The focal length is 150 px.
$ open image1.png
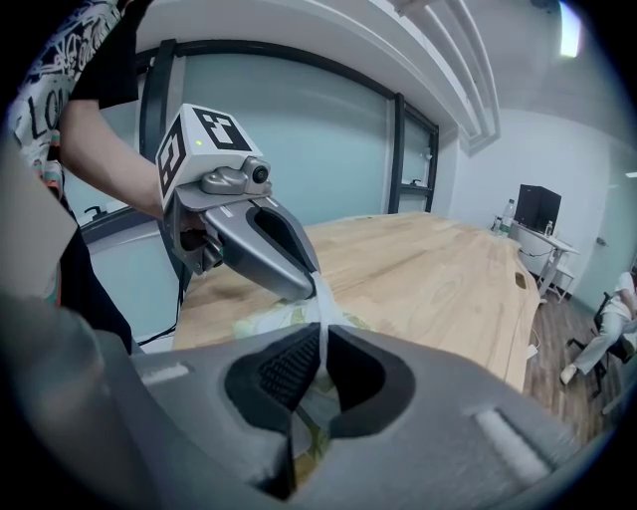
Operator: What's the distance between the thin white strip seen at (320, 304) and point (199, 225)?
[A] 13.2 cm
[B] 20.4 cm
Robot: A
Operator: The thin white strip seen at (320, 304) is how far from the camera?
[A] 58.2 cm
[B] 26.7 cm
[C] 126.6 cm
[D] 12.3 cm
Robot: D
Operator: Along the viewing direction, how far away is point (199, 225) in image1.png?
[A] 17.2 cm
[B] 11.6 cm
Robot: B
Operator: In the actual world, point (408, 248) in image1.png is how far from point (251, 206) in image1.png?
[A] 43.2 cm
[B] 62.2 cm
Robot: A
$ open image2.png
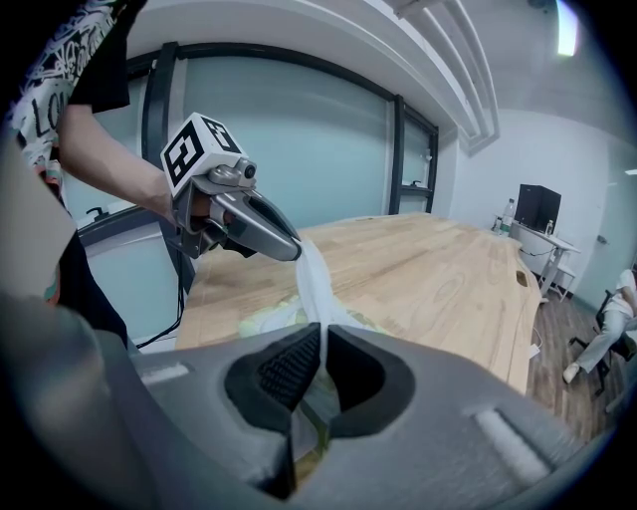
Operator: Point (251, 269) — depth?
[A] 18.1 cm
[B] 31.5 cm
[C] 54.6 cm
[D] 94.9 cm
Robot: B
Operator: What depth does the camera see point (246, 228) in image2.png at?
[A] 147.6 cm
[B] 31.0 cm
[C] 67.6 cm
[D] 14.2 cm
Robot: D
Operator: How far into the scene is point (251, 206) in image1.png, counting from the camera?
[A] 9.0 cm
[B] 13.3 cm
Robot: B
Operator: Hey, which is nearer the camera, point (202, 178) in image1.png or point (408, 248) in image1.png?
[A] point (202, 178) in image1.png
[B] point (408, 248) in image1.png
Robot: A
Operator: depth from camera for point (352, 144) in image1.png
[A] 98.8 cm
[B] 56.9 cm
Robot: A
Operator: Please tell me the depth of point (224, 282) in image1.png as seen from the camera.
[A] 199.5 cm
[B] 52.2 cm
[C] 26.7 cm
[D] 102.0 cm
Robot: C
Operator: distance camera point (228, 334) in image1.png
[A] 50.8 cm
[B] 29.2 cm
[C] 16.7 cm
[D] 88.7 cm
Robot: C
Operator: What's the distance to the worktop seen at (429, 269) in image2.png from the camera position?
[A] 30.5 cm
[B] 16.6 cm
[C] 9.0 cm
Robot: A
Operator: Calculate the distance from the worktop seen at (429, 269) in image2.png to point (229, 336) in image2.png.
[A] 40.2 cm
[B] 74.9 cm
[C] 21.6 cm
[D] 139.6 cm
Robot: A
